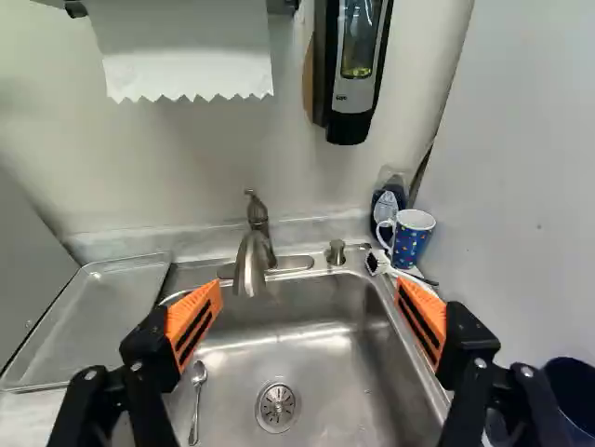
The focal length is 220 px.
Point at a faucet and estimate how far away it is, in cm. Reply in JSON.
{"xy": [256, 256], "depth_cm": 36.4}
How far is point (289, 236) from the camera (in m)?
0.667
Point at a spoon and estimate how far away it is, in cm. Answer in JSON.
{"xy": [197, 401], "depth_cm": 54.4}
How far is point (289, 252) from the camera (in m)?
0.661
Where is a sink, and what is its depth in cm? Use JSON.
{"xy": [321, 340], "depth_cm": 65.4}
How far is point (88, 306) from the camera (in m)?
0.511
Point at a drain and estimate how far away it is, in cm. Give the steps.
Position in the image: (277, 406)
Edge pixels: (256, 408), (295, 408)
Size in the image = 295 − 256 = 39 px
Actual size ≈ 9.6 cm
Depth = focal length × actual size / size in the image = 220 × 9.6 / 39 = 54.2 cm
